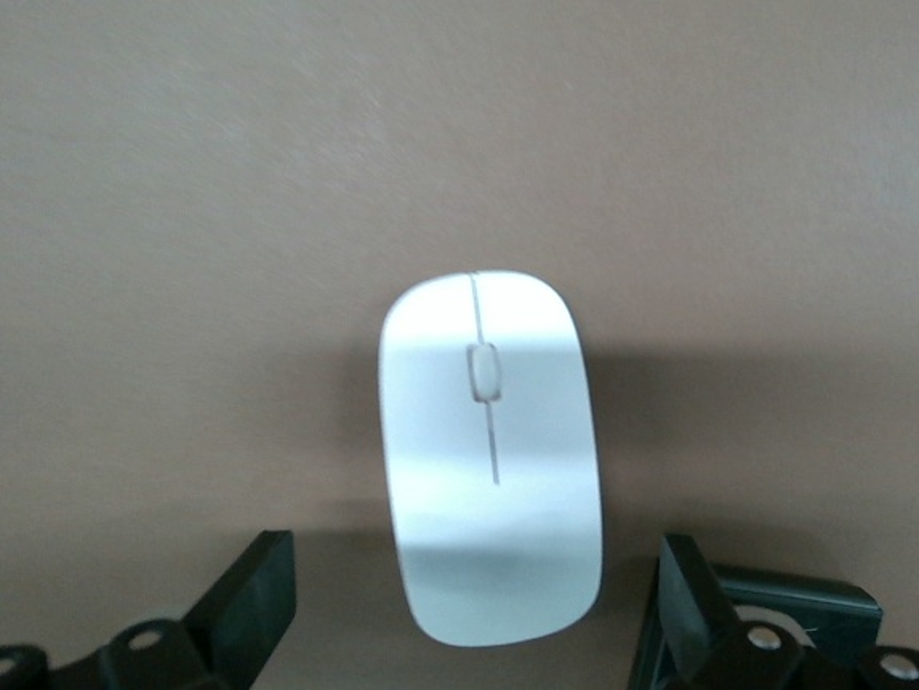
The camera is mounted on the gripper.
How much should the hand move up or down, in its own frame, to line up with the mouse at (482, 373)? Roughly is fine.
up 5 cm
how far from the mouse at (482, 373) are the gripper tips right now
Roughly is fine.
5 cm
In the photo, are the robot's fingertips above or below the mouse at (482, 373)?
below
